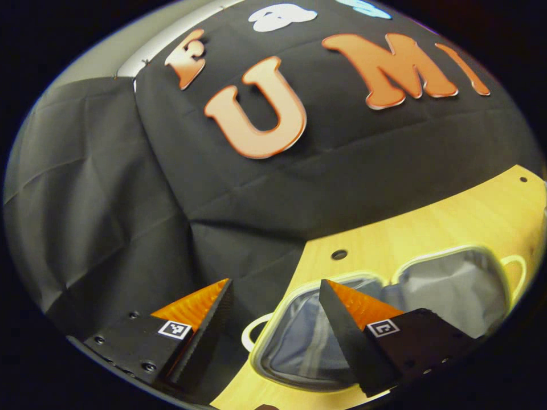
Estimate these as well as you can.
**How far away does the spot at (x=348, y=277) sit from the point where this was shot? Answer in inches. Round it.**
14

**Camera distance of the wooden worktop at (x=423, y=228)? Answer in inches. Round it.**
17

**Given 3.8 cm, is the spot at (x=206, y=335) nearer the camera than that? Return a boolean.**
false

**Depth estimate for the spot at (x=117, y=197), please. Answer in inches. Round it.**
20

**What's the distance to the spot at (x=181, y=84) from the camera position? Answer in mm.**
500

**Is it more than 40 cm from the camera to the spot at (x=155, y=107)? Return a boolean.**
true

